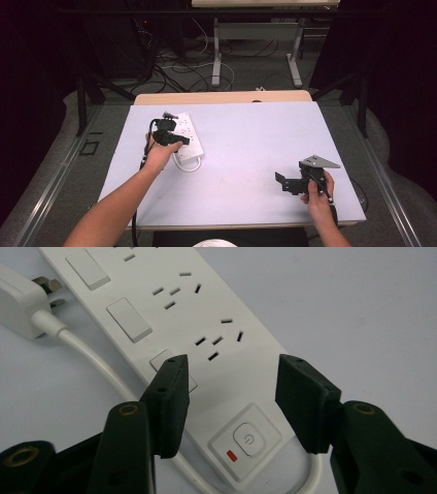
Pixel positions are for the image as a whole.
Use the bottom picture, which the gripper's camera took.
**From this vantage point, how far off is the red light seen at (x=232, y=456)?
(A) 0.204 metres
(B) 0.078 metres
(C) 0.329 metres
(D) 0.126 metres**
D

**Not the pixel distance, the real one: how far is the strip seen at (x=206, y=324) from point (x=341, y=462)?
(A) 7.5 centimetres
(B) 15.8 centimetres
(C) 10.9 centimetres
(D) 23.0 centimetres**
C

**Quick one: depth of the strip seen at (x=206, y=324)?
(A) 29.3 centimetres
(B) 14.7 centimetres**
B

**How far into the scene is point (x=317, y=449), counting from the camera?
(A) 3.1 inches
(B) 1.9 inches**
A

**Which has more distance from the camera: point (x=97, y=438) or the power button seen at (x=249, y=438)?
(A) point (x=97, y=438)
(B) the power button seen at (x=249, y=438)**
B

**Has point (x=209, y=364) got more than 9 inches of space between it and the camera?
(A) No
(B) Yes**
A

